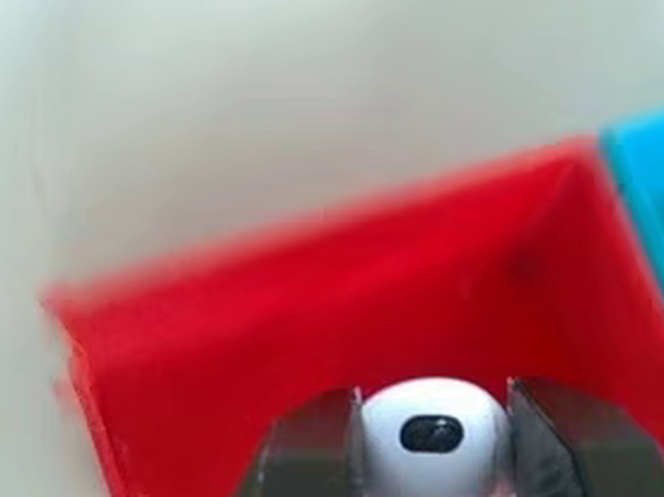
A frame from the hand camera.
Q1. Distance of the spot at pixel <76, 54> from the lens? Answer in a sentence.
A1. In this image, the depth of the spot at pixel <76, 54> is roughly 16.8 cm.

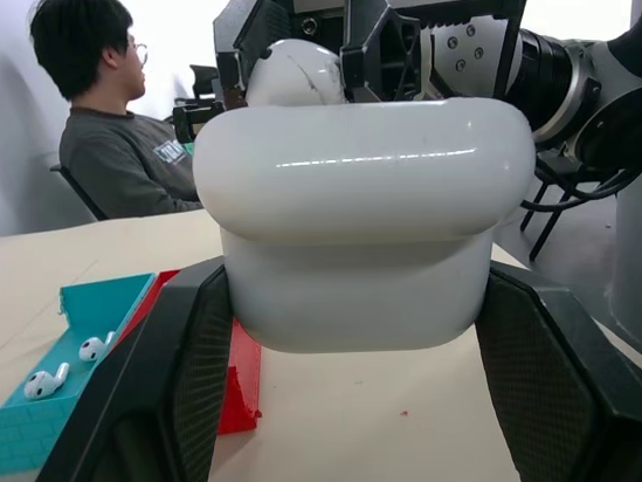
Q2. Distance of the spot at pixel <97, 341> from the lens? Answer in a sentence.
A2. In this image, the depth of the spot at pixel <97, 341> is roughly 33.7 cm.

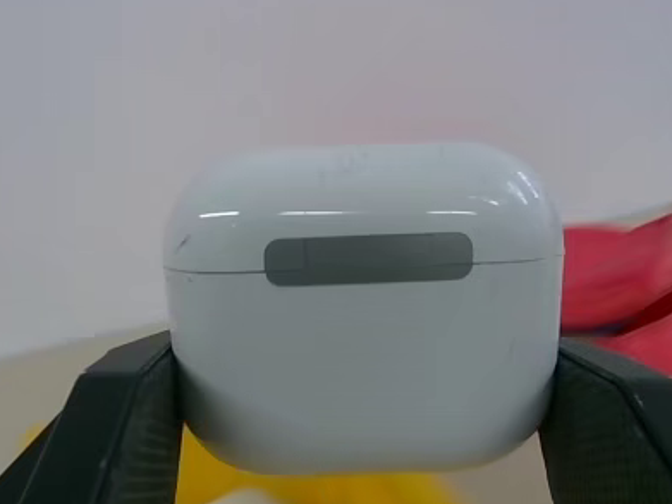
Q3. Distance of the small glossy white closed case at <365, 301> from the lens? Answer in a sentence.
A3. In this image, the depth of the small glossy white closed case at <365, 301> is roughly 8.4 cm.

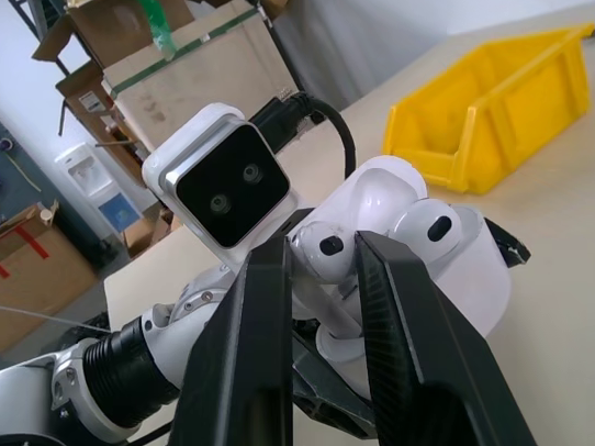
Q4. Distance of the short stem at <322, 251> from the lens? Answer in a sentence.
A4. In this image, the depth of the short stem at <322, 251> is roughly 10.3 cm.

